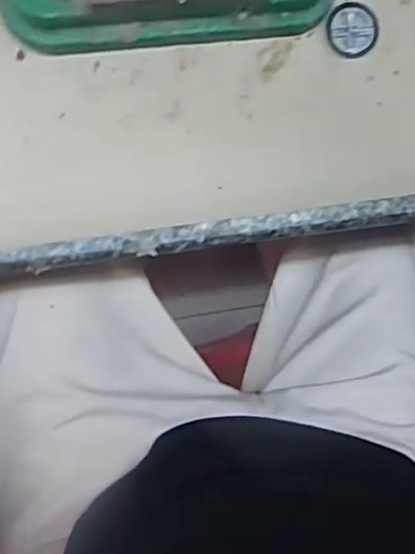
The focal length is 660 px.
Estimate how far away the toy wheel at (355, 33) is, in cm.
34.7
